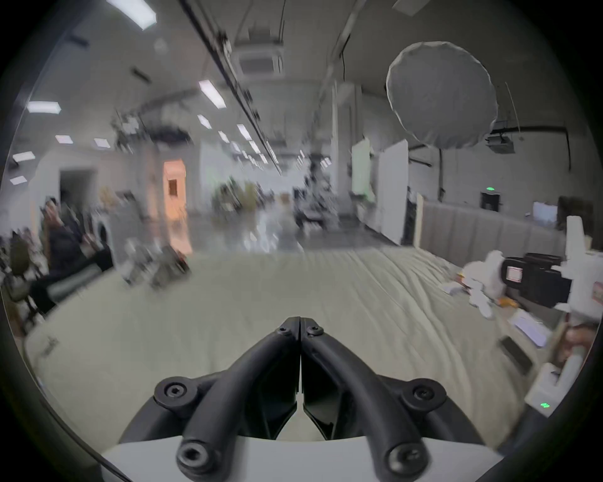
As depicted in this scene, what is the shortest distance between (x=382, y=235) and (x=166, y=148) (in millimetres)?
8326

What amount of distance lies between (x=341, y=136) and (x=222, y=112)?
4576 mm

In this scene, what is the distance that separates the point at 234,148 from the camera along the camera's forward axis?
6.301 metres

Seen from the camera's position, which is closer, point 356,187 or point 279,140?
point 356,187

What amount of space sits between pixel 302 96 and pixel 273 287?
708.6 centimetres

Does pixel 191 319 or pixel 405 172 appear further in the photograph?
pixel 405 172

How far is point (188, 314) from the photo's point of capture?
45.3 cm

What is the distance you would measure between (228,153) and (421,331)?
25.589 ft

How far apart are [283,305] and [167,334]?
367 millimetres

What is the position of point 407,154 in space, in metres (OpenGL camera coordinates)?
(1.633, 1.346, -2.231)

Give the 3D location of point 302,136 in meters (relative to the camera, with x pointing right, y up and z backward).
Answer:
(0.015, 4.354, -6.529)

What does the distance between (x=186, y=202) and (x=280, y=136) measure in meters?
4.638

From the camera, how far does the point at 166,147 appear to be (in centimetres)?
524.5

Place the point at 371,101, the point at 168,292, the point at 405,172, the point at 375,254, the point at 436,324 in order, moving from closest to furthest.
the point at 436,324
the point at 168,292
the point at 375,254
the point at 405,172
the point at 371,101

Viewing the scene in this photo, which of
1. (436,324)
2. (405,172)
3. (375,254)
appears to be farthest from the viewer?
(405,172)

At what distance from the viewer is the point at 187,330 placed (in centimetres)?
38.6

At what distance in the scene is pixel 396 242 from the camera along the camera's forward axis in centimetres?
279.1

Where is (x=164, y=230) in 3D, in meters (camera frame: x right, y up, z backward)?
(-3.977, 0.308, -4.156)

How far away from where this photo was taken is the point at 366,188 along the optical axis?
3.661 meters

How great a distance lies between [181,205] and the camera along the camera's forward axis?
5922mm

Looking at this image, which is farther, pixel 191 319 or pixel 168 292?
pixel 168 292

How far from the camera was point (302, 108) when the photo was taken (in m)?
5.728

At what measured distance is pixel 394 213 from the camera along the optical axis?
287.4cm
